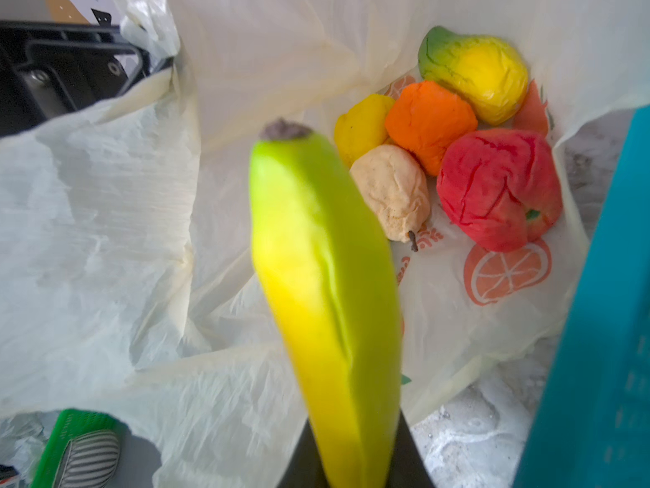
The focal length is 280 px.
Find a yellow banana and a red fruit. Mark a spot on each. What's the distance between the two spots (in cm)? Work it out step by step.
Yellow banana: at (324, 269), depth: about 5.7 cm
Red fruit: at (498, 189), depth: about 16.1 cm
Difference in the image plane: about 9.4 cm
Depth difference = 16.1 - 5.7 = 10.4 cm
Total distance = sqrt(difference in the image plane^2 + depth difference^2) = sqrt(9.4^2 + 10.4^2) = 14.0 cm
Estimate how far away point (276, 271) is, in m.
0.060
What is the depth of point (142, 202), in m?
0.135
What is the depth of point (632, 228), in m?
0.078
